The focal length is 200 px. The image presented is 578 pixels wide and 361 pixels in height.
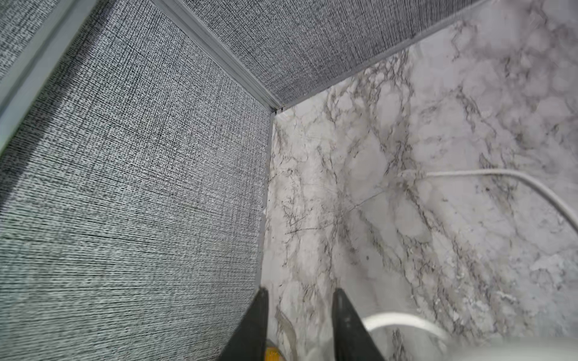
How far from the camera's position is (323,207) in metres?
0.474

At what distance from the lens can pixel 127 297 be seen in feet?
1.110

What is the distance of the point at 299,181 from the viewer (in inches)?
21.21

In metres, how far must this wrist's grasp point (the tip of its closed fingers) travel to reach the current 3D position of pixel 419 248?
0.330

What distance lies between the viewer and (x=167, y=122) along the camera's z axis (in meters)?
0.437

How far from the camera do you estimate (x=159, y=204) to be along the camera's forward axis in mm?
400

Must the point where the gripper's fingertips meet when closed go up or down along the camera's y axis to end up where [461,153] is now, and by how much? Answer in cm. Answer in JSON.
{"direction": "up", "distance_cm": 9.9}

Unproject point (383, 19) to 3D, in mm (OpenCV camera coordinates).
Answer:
(221, -387, 506)

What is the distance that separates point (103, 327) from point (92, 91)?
35.9 cm

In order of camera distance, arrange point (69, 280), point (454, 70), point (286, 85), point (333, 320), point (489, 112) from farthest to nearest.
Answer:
point (286, 85) > point (454, 70) > point (489, 112) > point (69, 280) > point (333, 320)

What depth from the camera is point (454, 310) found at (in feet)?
0.972

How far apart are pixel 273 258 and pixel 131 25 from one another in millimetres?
561

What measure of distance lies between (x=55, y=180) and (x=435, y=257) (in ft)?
1.933

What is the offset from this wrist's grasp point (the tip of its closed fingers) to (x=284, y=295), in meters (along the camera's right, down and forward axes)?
(-0.025, 0.190, 0.368)

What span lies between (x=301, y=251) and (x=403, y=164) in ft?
0.928

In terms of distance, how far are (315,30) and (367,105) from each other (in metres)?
0.238

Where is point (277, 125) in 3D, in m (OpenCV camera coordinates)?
(-0.058, -0.180, 0.661)

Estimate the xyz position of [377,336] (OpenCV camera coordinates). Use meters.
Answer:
(0.138, 0.240, 0.340)

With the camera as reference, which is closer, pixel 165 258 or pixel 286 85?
pixel 165 258

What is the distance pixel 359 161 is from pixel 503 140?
0.757 feet

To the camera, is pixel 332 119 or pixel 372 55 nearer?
pixel 332 119

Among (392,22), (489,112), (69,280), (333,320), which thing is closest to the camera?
(333,320)

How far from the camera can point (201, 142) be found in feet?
1.630

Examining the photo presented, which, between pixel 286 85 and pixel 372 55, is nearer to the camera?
pixel 372 55

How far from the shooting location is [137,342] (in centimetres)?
33.9

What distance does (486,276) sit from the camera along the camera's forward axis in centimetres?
28.7

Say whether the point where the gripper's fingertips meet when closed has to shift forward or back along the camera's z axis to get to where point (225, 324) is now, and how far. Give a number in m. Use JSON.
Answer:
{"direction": "back", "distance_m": 0.026}
